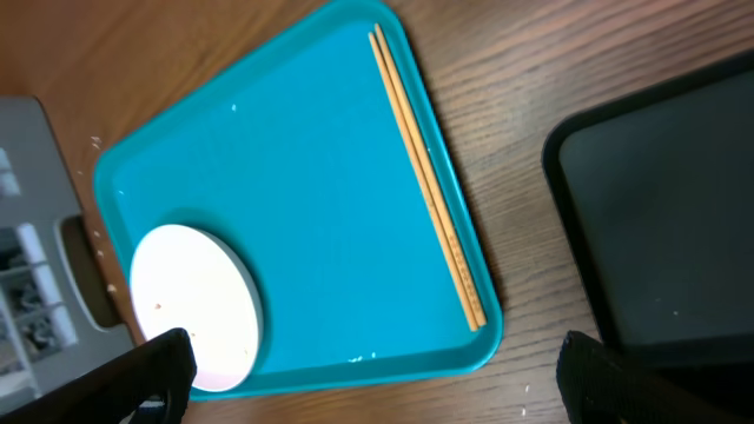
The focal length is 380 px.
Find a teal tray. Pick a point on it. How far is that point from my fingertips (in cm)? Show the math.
Where the fingertips would meet: at (372, 350), depth: about 9.5 cm
Teal tray: at (268, 164), depth: about 35.6 cm
Forward = object depth - fingertip depth = 35.6 - 9.5 = 26.1 cm
Right of the fingertips: about -9.8 cm
Down from the fingertips: about -7.8 cm
Total distance = sqrt(forward^2 + right^2 + down^2) = sqrt(26.1^2 + (-9.8)^2 + (-7.8)^2) = 28.9 cm
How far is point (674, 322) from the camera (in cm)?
24.2
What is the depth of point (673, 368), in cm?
24.5
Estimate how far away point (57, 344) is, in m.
0.436
